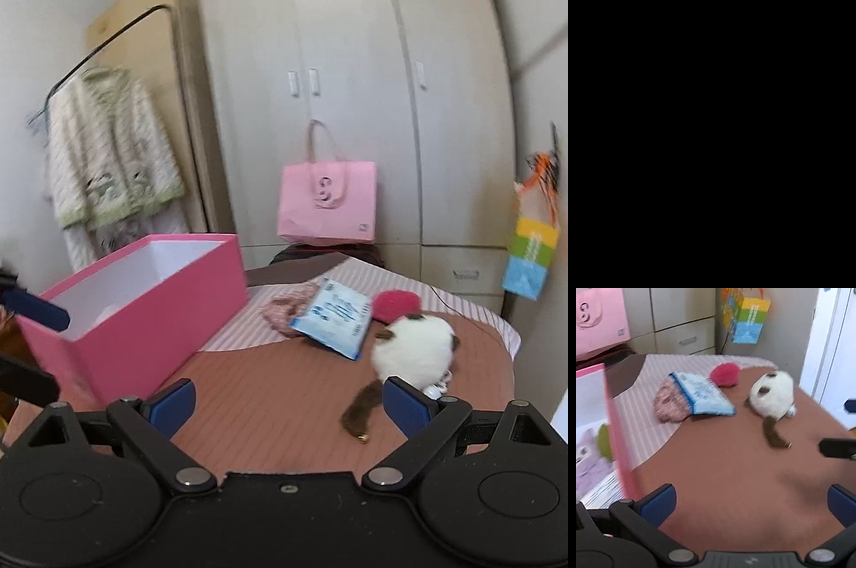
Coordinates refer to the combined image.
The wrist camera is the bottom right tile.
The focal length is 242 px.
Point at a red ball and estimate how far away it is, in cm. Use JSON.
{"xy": [725, 375], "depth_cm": 46.0}
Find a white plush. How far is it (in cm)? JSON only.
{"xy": [772, 395], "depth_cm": 38.9}
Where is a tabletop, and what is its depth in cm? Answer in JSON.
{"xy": [734, 476], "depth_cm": 33.3}
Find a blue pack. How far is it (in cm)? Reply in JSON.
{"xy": [702, 394], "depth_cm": 40.1}
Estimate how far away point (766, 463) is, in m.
0.354
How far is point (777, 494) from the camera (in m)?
0.318
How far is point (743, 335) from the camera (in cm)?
87.3
